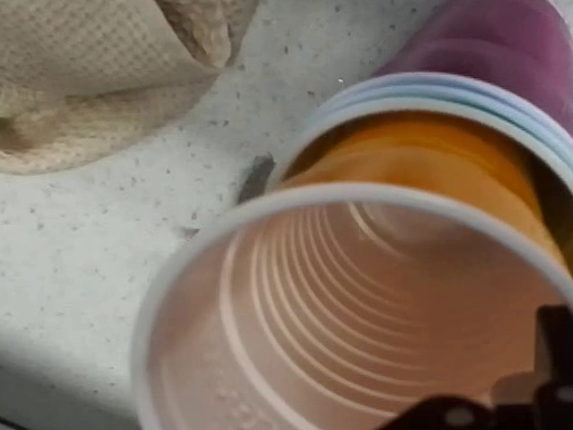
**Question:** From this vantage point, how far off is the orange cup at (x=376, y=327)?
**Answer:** The orange cup at (x=376, y=327) is at a depth of 213 millimetres.

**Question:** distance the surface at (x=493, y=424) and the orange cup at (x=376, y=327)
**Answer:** The real-world distance between the surface at (x=493, y=424) and the orange cup at (x=376, y=327) is approximately 95 millimetres.

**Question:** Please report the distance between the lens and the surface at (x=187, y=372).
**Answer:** From where the picture was taken, the surface at (x=187, y=372) is about 177 millimetres away.

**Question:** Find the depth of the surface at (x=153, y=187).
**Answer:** Along the camera's viewing axis, the surface at (x=153, y=187) is 402 millimetres out.

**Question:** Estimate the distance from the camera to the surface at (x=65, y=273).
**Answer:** The distance between the lens and the surface at (x=65, y=273) is 455 millimetres.

